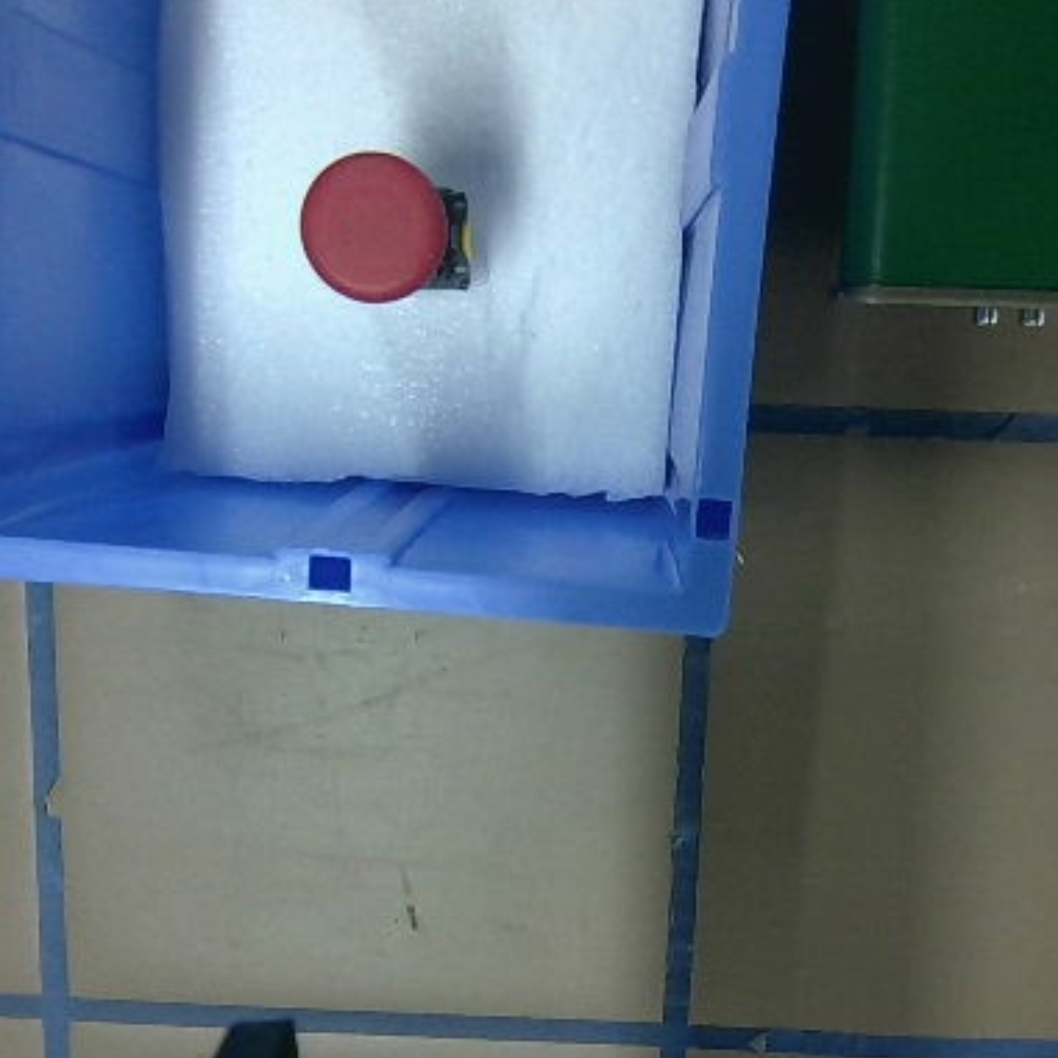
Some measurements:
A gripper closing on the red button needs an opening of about 0.04 m.
